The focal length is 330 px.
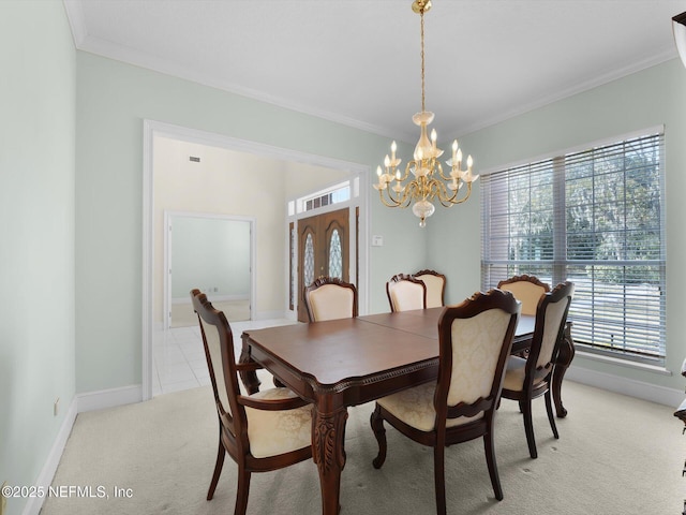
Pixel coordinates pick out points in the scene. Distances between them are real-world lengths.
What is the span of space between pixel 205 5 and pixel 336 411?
261 cm

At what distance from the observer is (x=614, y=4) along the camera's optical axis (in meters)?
2.12

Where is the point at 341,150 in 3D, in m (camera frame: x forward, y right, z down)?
(3.85, -0.02, -1.26)

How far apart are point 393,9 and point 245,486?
111 inches

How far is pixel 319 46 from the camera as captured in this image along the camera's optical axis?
256 centimetres

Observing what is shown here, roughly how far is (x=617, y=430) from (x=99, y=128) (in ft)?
14.3

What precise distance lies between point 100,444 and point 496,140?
14.9ft

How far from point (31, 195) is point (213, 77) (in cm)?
205

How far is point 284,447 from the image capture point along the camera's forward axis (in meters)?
1.32

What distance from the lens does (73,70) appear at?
7.77 feet

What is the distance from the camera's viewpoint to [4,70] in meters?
1.18

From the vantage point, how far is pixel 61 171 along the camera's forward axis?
2.04 m

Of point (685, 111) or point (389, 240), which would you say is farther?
point (389, 240)

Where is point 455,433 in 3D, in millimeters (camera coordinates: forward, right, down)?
(1474, 508, 799)

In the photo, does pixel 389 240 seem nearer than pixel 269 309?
Yes

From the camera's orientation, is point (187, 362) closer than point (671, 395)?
No

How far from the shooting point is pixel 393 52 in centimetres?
262

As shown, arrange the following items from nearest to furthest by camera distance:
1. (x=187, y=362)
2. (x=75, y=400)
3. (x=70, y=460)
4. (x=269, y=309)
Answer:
1. (x=70, y=460)
2. (x=75, y=400)
3. (x=187, y=362)
4. (x=269, y=309)

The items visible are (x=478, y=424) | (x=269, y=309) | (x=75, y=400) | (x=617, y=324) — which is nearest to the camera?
(x=478, y=424)

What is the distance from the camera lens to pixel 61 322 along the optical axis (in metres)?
2.06

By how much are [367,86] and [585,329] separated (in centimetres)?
314

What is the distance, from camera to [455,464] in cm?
184

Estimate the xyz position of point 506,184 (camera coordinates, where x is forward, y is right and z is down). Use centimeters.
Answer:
(373, 188, -84)
